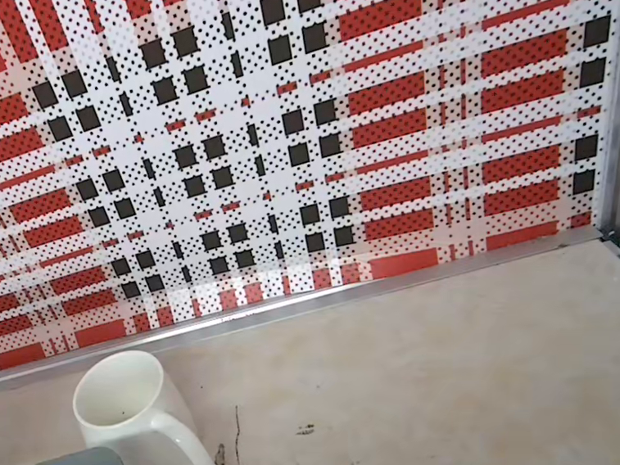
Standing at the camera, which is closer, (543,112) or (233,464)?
(233,464)

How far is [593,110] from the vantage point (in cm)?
60.9

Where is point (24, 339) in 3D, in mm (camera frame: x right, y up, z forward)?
(-355, -126, 623)

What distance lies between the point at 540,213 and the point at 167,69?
398mm

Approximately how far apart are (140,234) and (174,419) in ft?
0.799

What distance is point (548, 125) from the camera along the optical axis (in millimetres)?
609

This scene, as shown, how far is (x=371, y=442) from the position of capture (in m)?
0.458

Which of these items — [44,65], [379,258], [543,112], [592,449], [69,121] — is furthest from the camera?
[379,258]

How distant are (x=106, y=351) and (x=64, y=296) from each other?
0.080 m

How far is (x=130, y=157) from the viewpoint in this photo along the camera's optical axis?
1.775 feet

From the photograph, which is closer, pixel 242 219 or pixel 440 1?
pixel 440 1

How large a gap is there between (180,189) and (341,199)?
0.167m

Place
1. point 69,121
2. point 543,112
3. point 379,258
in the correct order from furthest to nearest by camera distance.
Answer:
point 379,258 → point 543,112 → point 69,121

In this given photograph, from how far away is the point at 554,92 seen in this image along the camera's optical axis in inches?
23.37

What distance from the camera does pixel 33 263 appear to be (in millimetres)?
574

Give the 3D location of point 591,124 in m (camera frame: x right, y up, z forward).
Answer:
(0.243, 0.088, 0.614)

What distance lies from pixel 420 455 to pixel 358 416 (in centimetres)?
5.6

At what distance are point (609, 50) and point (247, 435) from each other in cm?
44.1

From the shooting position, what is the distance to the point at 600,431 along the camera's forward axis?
44.7cm

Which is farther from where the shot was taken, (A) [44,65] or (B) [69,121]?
(B) [69,121]

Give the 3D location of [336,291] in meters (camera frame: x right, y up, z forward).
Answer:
(0.023, -0.063, 0.647)

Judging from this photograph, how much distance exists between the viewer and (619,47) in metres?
0.579

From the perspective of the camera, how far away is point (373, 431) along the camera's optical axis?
46.6 cm
